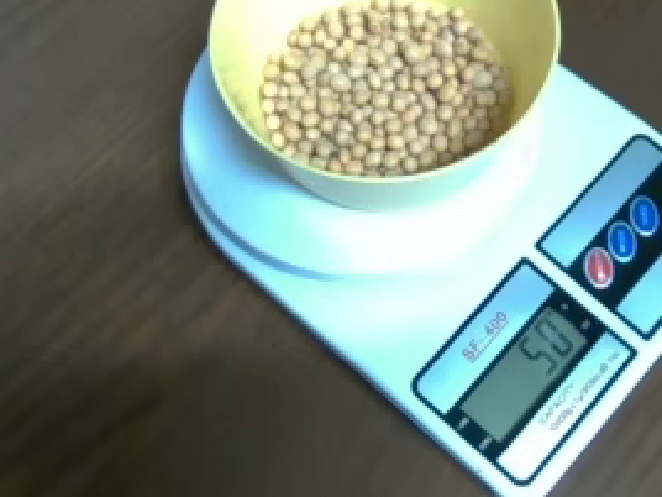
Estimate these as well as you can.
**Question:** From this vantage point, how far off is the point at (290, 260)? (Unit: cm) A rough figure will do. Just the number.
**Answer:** 30

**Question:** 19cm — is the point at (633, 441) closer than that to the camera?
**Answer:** Nope

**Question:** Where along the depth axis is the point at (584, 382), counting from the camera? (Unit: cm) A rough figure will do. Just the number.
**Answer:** 28

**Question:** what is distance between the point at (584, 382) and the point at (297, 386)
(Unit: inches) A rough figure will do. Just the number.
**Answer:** 4

